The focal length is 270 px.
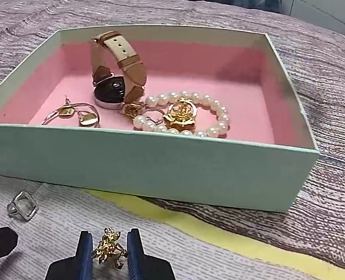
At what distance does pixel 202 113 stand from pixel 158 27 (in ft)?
0.286

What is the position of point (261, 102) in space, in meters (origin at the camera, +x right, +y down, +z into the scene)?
(0.078, -0.033, 0.224)

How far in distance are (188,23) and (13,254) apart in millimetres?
336

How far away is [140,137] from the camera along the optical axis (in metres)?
0.121

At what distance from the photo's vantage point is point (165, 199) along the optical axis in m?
0.151

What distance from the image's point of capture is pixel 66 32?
0.236 m

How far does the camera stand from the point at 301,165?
0.119 metres

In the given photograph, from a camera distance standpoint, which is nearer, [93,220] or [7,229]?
[7,229]

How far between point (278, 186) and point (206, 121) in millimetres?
87

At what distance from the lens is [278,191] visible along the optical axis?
0.134m

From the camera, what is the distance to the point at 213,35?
0.228m

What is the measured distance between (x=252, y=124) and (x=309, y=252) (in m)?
0.104

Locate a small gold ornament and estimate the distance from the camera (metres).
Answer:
[109,248], 0.116 metres

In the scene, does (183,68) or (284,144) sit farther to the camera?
(183,68)

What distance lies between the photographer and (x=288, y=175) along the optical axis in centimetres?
12.5

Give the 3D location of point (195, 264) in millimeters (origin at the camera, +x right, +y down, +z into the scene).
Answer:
(13, 61, 125)

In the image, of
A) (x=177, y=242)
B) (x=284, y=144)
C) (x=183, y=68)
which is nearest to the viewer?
(x=177, y=242)

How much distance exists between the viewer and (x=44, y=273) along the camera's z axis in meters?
0.114
